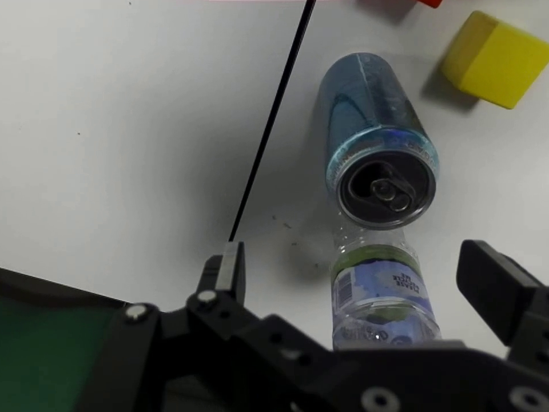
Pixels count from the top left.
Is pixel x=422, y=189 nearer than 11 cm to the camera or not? nope
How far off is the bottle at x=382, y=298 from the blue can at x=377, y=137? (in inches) 4.4 in
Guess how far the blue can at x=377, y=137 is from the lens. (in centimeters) 21.0 cm
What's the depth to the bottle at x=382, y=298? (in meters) 0.262 m
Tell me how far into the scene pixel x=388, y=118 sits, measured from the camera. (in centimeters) 22.0 cm
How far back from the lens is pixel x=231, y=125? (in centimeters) 38.4 cm
